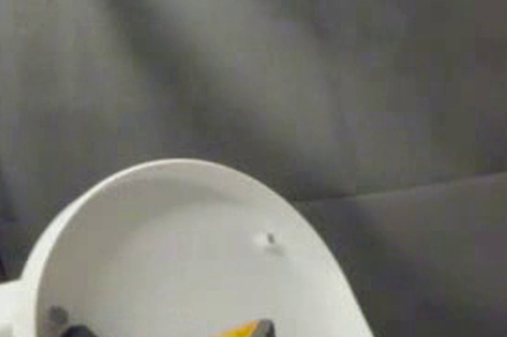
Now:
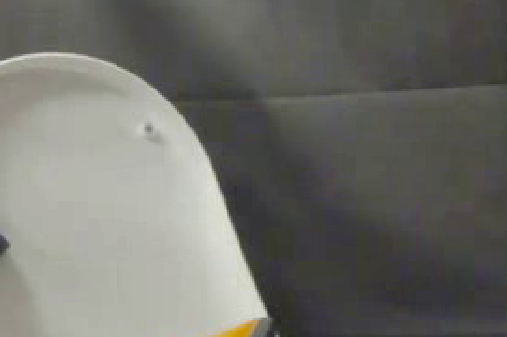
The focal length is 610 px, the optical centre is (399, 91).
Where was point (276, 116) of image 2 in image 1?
[368, 209]
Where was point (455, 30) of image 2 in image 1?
out of view
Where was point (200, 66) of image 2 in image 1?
[274, 162]
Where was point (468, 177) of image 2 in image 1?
out of view
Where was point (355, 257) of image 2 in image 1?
out of view
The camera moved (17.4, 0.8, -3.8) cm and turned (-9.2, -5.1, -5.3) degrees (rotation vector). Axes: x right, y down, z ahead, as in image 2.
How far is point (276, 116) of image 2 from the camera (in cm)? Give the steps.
Same point in image 1: (368, 209)
Lens distortion: too large to triangulate
Depth by eye ≈ 76.3 cm
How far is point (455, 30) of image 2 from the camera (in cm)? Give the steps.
Same point in image 1: out of view, so can't triangulate
Depth by eye ≈ 71.1 cm
